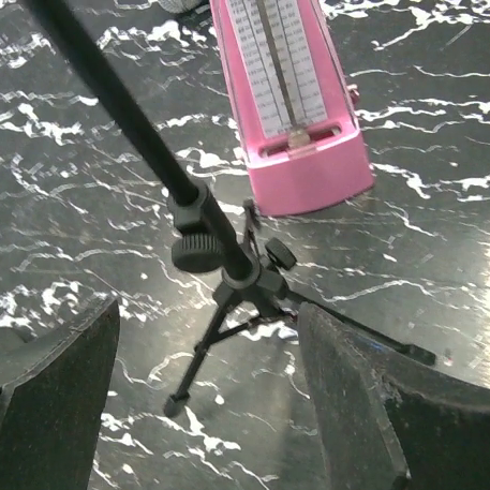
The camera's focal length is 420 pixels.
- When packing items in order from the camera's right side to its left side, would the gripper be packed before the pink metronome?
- No.
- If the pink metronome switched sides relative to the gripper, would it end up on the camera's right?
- No.
